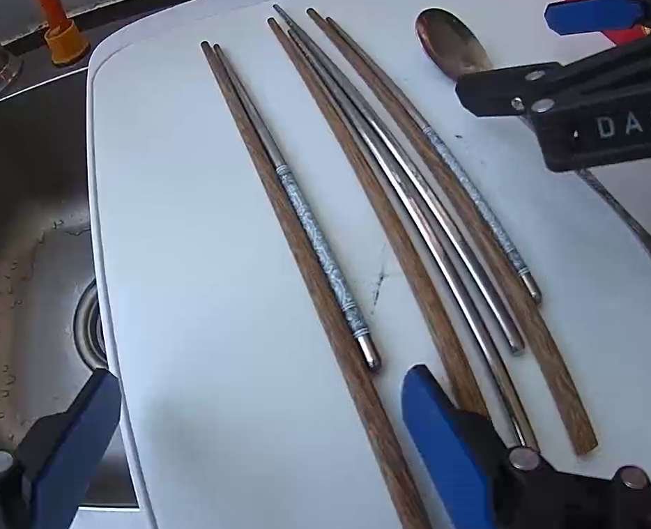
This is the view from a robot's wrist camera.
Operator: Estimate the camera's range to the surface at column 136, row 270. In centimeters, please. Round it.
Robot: around 14 centimeters
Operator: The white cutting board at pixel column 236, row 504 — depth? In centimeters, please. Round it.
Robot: around 11 centimeters
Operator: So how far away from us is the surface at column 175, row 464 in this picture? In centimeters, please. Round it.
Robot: around 11 centimeters
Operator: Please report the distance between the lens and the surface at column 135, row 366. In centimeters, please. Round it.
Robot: around 13 centimeters
